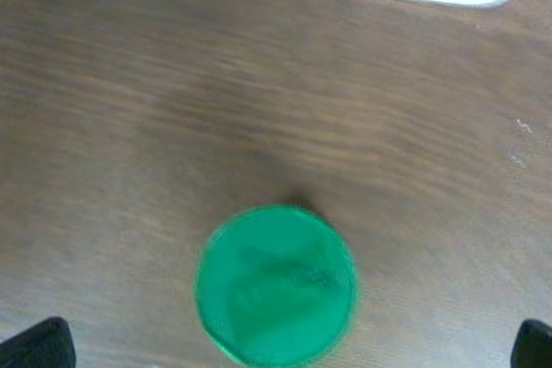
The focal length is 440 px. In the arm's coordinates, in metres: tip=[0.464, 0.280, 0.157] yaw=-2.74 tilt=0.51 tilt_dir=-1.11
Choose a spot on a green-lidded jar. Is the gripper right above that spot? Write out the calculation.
Green-lidded jar: pixel (278, 277)
Going straight down, the gripper lands at: (295, 288)
Gap right in the picture ≈ -0.007 m
Gap up in the picture ≈ 0.004 m
Picture right, in the arm's axes = (cos(yaw), sin(yaw)) = (cos(-2.74), sin(-2.74)) = (-0.920, -0.391)
Picture up, in the arm's axes = (-sin(yaw), cos(yaw)) = (0.391, -0.920)
Move = gap right × picture right + gap up × picture up = -0.007 × (-0.920, -0.391) + 0.004 × (0.391, -0.920) = (0.008, -0.001) m
Goal = tip + move = (0.464, 0.280) + (0.008, -0.001) = (0.472, 0.279) m
Distance to move = √(0.008² + (-0.001)²) = 0.008 m
Lined up (within 0.02 m)? 0.008 < 0.02, so yes
